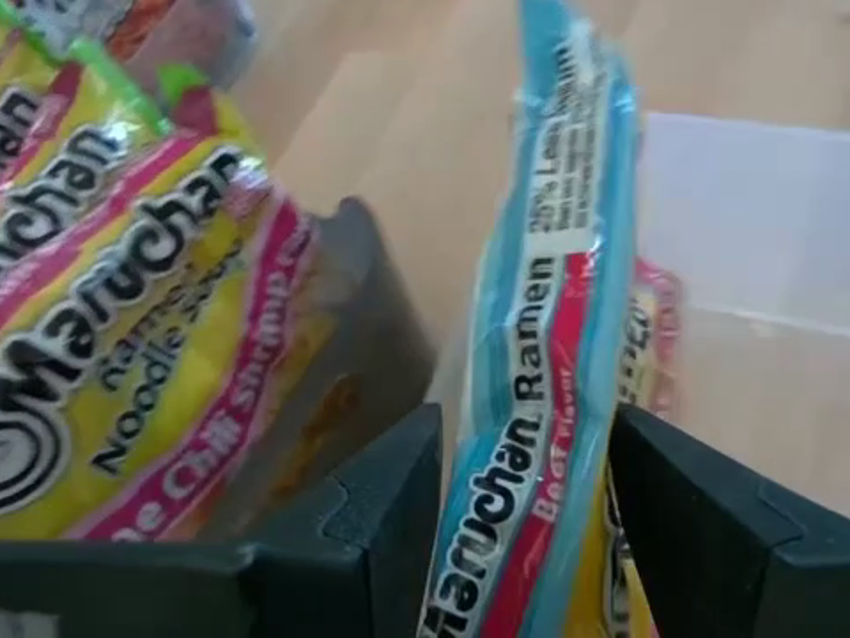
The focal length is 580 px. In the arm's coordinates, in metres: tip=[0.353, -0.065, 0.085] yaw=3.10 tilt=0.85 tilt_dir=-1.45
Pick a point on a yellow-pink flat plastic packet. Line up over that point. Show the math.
Yellow-pink flat plastic packet: pixel (77, 337)
Going straight down, the gripper lands at: (523, 425)
Error right in the image ≈ -0.094 m
Error up in the image ≈ 0.020 m
Image right, in the arm's axes = (cos(yaw), sin(yaw)) = (cos(3.10), sin(3.10)) = (-0.999, 0.042)
Image up, in the arm's axes = (-sin(yaw), cos(yaw)) = (-0.042, -0.999)
Move = error right × image right + error up × image up = -0.094 × (-0.999, 0.042) + 0.020 × (-0.042, -0.999) = (0.093, -0.024) m
New position = tip + move = (0.353, -0.065) + (0.093, -0.024) = (0.446, -0.089) m
Length of the move = √(0.093² + (-0.024)²) = 0.096 m
Lined up to begin with (within 0.02 m)? 0.096 ≥ 0.02, so no
